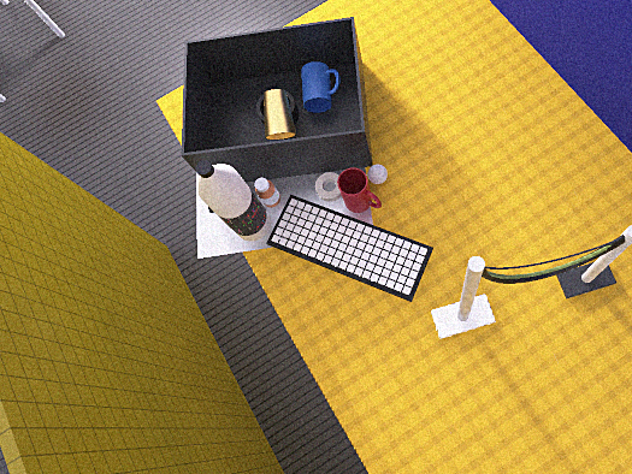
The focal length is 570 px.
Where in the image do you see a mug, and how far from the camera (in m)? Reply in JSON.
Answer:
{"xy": [318, 87], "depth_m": 1.371}

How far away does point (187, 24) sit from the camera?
2.537 metres

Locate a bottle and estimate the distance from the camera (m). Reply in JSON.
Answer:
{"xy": [267, 193], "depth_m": 1.308}

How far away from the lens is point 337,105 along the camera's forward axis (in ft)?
4.671

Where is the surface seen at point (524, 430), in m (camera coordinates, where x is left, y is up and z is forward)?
(-0.412, -0.382, 1.116)

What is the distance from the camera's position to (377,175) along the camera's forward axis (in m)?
1.300

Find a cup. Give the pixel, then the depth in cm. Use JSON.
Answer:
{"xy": [277, 116], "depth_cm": 131.8}

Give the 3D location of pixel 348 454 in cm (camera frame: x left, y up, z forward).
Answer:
(-10.6, -69.3, 185.8)

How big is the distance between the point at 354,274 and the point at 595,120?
0.669 metres

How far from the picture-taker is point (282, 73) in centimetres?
148.4

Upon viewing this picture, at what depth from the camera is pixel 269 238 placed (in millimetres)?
1334

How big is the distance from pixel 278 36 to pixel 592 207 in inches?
32.22

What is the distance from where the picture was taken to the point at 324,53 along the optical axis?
1411 mm

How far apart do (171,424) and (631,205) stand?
3.676 feet

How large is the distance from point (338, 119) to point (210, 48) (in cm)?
34.7

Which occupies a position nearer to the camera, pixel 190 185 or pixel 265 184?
pixel 265 184

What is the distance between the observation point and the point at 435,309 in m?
1.209

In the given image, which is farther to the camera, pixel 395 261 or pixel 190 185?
pixel 190 185

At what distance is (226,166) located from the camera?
1.145 m
